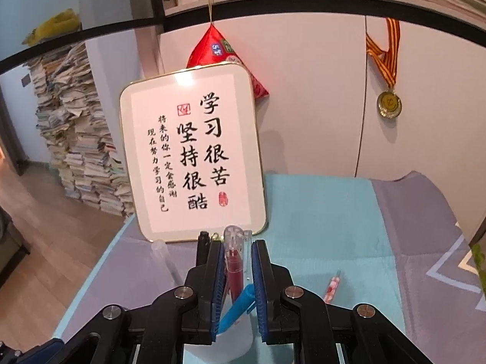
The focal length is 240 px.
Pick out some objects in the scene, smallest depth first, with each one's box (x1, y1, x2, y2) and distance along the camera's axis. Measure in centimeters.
1. framed calligraphy sign: [120, 62, 266, 241]; 31.3 cm
2. gold medal: [377, 91, 402, 119]; 42.5 cm
3. paper stack: [28, 43, 134, 216]; 92.7 cm

